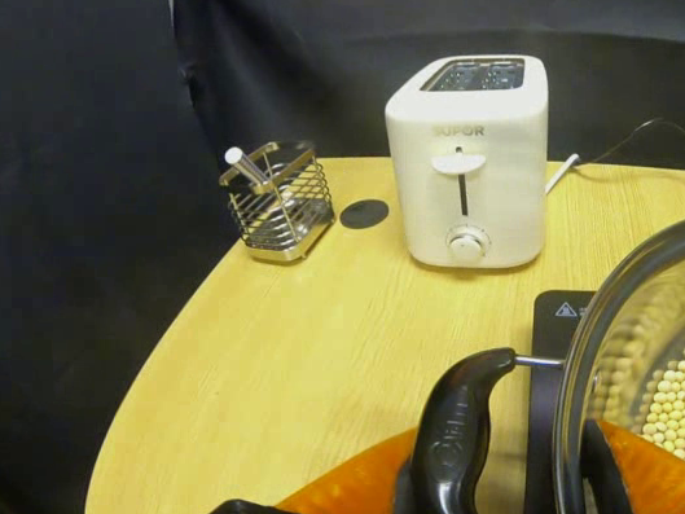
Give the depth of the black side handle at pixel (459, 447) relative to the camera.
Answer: It's 103 millimeters away.
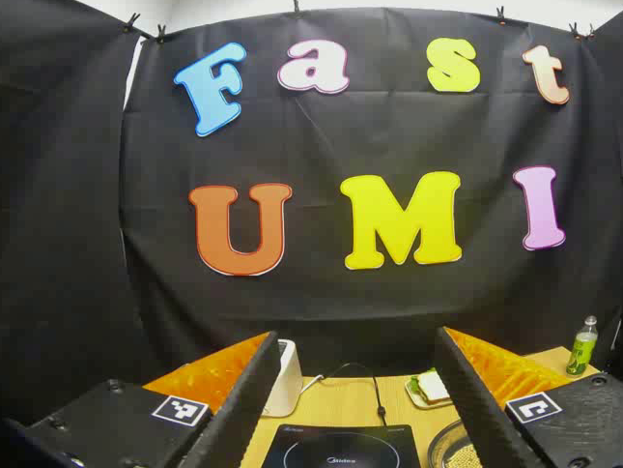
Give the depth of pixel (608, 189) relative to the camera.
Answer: It's 665 millimeters away.
